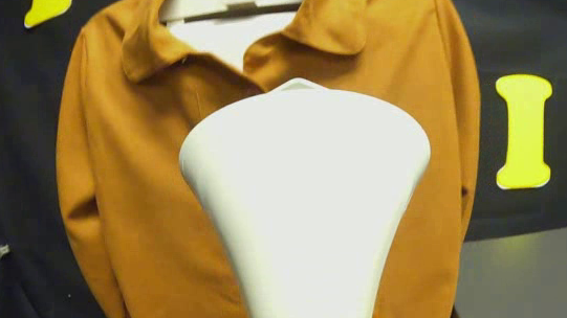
Q: Camera-wise, the steamer at 306,222 or the point at 409,109, which is closer?
[A] the point at 409,109
[B] the steamer at 306,222
A: B
Q: Give the depth of the jacket at 138,182 relative to the camera.
[A] 30.1 centimeters
[B] 56.7 centimeters
A: A
Q: Which sits closer to the camera, the point at 549,149 or the point at 461,132, in this frame?
[A] the point at 461,132
[B] the point at 549,149
A: A
Q: Give me the range from the camera to the point at 30,255.
[A] 230.7 centimeters
[B] 45.4 centimeters
[C] 78.0 centimeters
[D] 134.1 centimeters
A: C
